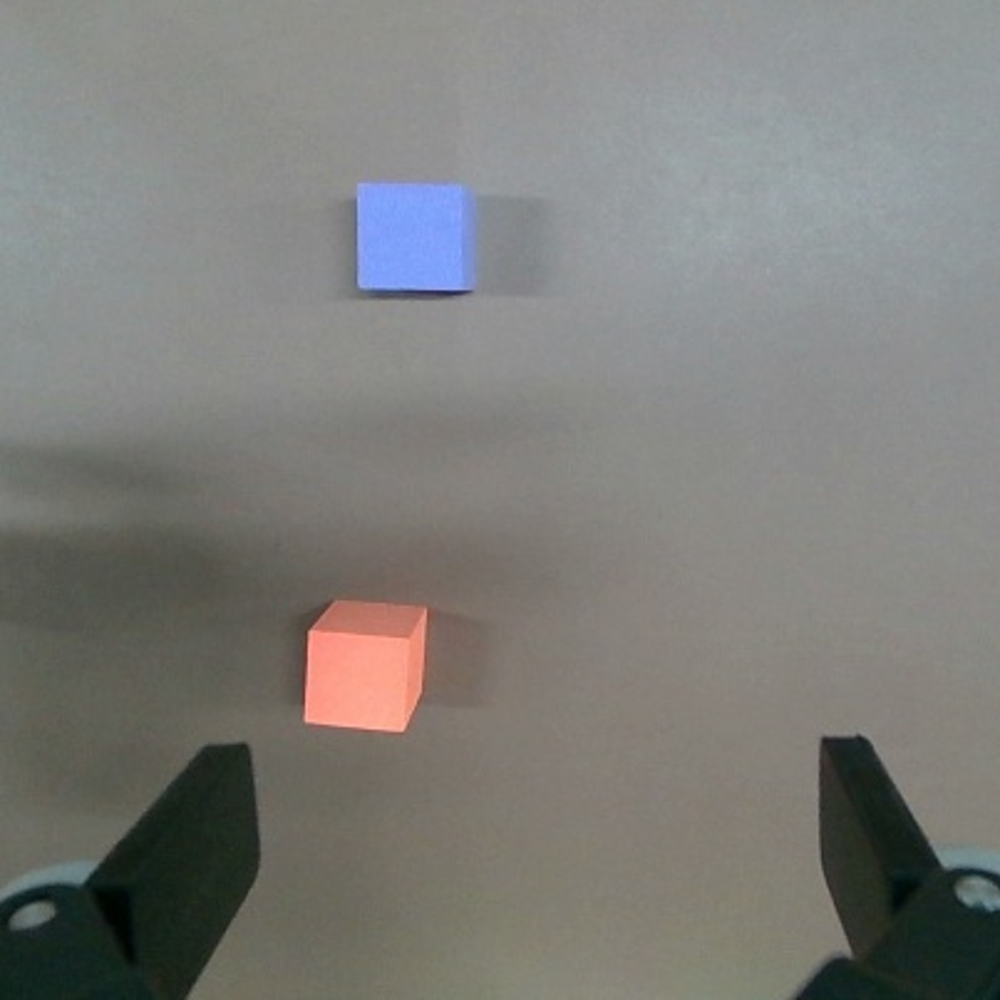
Query: In the camera image, if the gripper moves a little to the left, is it moving away from or toward the orange block near 366,646? Answer in JSON.
Result: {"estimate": "toward"}
Query: If the camera image were accidentally flipped horizontally once, which side of the gripper would the orange block near 366,646 be on, right or left? Answer in JSON.
Result: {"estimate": "right"}
